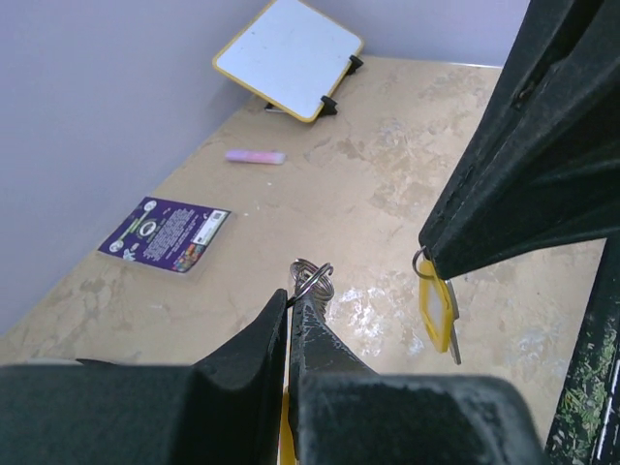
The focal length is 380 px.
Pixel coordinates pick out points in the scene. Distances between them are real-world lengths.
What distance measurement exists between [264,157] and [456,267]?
0.601 m

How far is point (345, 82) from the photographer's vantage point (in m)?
0.782

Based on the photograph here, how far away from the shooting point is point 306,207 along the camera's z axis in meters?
0.592

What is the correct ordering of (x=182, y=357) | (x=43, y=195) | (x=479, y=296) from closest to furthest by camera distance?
(x=479, y=296) → (x=182, y=357) → (x=43, y=195)

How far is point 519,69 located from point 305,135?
63.5cm

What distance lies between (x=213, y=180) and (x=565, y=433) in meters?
0.614

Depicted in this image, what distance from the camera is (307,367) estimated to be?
0.078 meters

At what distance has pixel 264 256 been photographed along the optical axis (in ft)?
1.815

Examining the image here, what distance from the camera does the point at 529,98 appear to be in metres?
0.091

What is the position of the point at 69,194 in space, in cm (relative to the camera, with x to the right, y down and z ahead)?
(-40.2, -6.8, 61.1)

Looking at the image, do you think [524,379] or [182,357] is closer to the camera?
[524,379]

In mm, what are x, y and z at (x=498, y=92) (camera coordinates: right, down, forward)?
(49, -38, 99)

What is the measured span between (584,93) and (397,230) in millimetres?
453

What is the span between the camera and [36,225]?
586 mm

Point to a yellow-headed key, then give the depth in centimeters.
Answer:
[438,308], 12.6 centimeters

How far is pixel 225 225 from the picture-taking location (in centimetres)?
60.9

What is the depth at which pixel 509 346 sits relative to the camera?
1.305 feet

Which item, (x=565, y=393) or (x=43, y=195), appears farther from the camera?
(x=43, y=195)
